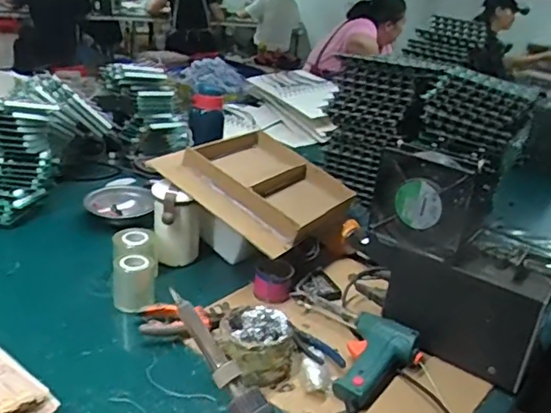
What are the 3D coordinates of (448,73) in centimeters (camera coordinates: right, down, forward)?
(29.8, -23.0, 96.6)

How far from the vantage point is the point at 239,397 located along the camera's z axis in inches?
10.43

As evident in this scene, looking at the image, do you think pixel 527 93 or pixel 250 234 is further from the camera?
pixel 527 93

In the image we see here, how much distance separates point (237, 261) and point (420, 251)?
12.43 inches

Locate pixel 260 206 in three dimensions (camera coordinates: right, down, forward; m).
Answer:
(-0.022, 0.001, 0.844)

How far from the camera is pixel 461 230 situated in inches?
25.99

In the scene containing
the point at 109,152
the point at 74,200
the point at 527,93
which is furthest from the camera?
the point at 109,152

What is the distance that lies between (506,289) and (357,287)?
8.45 inches

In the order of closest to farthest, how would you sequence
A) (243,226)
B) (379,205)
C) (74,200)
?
(379,205) < (243,226) < (74,200)

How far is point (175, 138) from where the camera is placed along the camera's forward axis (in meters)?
1.441

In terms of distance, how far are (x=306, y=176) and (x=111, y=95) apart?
0.581 m

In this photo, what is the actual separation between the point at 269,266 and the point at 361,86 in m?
0.395

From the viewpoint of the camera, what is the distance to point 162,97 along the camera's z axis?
4.471 ft

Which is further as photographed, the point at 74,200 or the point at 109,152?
the point at 109,152

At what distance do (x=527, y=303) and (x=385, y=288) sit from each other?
187 mm

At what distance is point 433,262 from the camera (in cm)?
69.9

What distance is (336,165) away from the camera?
1.085 meters

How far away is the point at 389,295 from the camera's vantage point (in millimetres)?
761

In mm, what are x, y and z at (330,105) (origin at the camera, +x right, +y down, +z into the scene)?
(103, -188, 1049)

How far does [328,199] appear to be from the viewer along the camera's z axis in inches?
37.02

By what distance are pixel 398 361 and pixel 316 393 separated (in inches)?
4.64

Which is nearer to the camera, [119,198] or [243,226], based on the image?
[243,226]

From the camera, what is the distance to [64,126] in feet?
3.537
